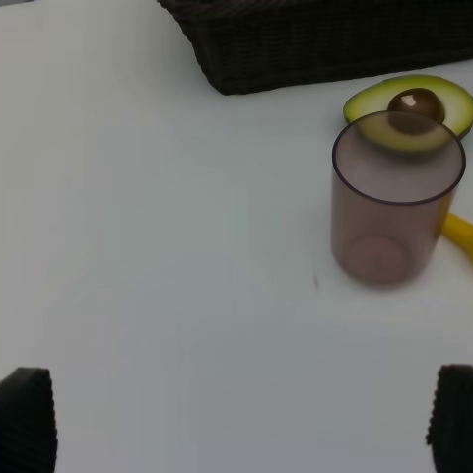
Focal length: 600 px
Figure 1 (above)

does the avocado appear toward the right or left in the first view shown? Right
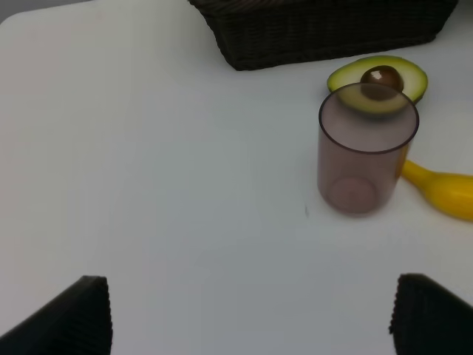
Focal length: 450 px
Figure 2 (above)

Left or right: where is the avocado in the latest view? Right
